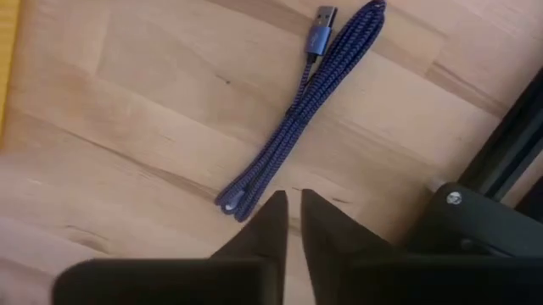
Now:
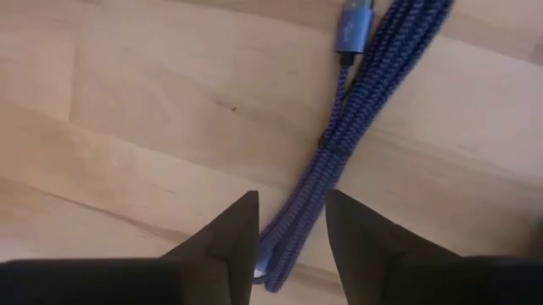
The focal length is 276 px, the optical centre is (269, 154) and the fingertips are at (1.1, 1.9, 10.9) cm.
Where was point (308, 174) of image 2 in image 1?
[276, 134]
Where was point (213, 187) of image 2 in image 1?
[203, 139]
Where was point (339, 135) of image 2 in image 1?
[300, 108]
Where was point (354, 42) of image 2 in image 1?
[317, 47]
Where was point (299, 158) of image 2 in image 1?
[270, 124]
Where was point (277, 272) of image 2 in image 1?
[244, 205]
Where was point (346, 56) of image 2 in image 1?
[311, 56]
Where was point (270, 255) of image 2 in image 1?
[240, 193]
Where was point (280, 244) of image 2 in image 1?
[248, 185]
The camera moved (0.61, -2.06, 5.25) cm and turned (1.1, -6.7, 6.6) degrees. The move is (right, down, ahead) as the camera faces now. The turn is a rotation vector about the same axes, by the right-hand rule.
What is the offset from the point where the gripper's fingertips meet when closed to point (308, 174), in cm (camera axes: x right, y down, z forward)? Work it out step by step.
In image 1: (276, 134)
Lens distortion: small
Corrected for the turn = (276, 134) rotated by (-1.1, 6.7, -6.6) degrees = (306, 137)
Shift in y = 137 - 174 = -37 px
Pixels from centre = 137 - 154 = -17 px
Depth = (focal length · move down - pixels from centre · move ahead) / shift = (276 · (-2.06) - (-17) · 5.25) / (-37) = (-568.56 - (-89.25)) / (-37) = -479.31 / (-37) = 13.0 cm
Right of the camera = (x - centre x) · depth / focal length = (308 - 269) · 13.0 / 276 = 1.8 cm
Down from the camera = (y - centre y) · depth / focal length = (174 - 154) · 13.0 / 276 = 0.9 cm
Offset = (right, down, depth) - fingertips = (1.8, 0.9, 13.0) - (1.1, 1.9, 10.9) = (0.7, -1.0, 2.1) cm
Is that point where the fingertips would close? no
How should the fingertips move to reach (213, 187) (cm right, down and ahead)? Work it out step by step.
In image 1: (203, 139)
Lens distortion: small
Corrected for the turn = (203, 139) rotated by (-1.1, 6.7, -6.6) degrees = (235, 150)
Shift in y = 150 - 187 = -37 px
Pixels from centre = 150 - 154 = -4 px
Depth = (focal length · move down - pixels from centre · move ahead) / shift = (276 · (-2.06) - (-4) · 5.25) / (-37) = (-568.56 - (-21)) / (-37) = -547.56 / (-37) = 14.8 cm
Right of the camera = (x - centre x) · depth / focal length = (213 - 269) · 14.8 / 276 = -3.0 cm
Down from the camera = (y - centre y) · depth / focal length = (187 - 154) · 14.8 / 276 = 1.8 cm
Offset = (right, down, depth) - fingertips = (-3.0, 1.8, 14.8) - (1.1, 1.9, 10.9) = (-4.1, -0.1, 3.9) cm
Is that point where the fingertips would close? no
